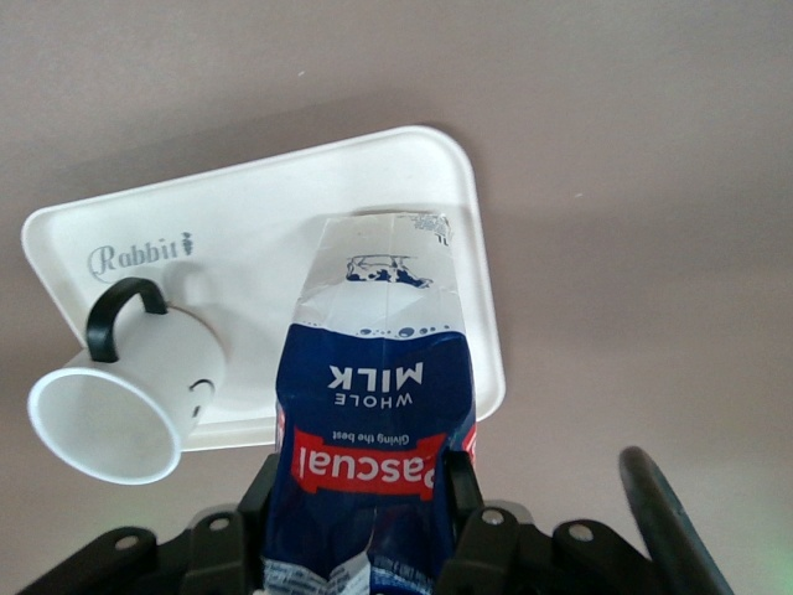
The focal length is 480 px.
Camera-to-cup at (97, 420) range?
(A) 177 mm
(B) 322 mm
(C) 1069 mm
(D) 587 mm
B
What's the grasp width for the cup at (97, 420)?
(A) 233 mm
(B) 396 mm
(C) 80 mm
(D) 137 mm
C
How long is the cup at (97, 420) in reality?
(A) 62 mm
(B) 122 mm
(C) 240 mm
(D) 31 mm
B
